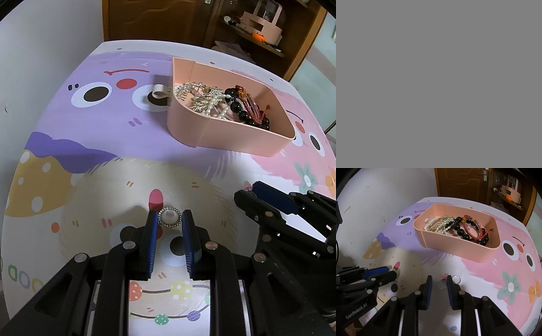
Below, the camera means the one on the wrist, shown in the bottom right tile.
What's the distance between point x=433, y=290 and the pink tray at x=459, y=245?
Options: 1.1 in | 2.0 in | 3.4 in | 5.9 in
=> 3.4 in
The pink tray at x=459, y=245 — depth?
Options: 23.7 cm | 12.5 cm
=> 12.5 cm
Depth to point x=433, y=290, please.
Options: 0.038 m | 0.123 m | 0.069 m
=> 0.123 m
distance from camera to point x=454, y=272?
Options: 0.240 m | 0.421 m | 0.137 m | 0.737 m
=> 0.137 m
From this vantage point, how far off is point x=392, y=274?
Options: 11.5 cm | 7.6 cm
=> 11.5 cm
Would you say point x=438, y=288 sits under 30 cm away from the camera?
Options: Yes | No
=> Yes
